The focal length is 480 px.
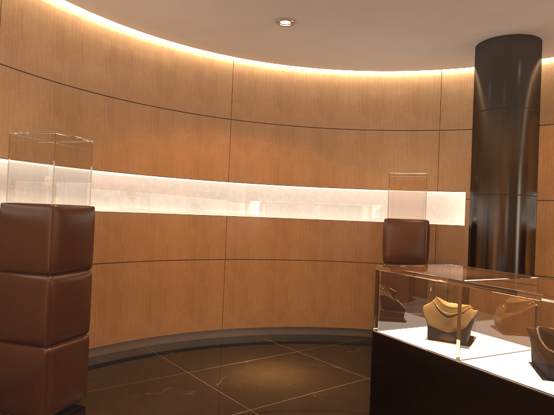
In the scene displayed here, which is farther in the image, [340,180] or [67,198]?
[340,180]

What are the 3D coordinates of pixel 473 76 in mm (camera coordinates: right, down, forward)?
(2340, -1561, 5708)

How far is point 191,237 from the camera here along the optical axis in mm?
5462

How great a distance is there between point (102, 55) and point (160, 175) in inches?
52.4

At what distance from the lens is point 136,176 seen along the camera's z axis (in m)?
5.04

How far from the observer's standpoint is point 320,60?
5.61m

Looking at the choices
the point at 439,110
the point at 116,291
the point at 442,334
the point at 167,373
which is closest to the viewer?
the point at 442,334

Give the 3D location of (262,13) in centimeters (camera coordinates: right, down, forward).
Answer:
(-14, -176, 436)

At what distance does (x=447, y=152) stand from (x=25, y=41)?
4.58 m

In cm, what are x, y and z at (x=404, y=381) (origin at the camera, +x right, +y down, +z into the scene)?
(67, 91, 250)

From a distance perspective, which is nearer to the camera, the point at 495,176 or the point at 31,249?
the point at 31,249

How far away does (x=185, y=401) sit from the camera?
3747 mm

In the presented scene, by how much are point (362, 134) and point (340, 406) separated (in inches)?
134

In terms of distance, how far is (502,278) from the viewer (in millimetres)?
2363

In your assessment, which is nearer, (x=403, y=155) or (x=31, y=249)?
(x=31, y=249)

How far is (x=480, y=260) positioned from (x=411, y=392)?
2.64 m

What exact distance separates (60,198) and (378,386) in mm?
2435

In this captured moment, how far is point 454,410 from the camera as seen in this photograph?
7.23 feet

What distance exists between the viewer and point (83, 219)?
3.52 metres

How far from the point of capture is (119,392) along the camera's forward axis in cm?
389

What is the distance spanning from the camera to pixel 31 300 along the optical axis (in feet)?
10.7

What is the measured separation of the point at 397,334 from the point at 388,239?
2669mm

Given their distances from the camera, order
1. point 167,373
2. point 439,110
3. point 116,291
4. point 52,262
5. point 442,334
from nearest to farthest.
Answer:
point 442,334
point 52,262
point 167,373
point 116,291
point 439,110
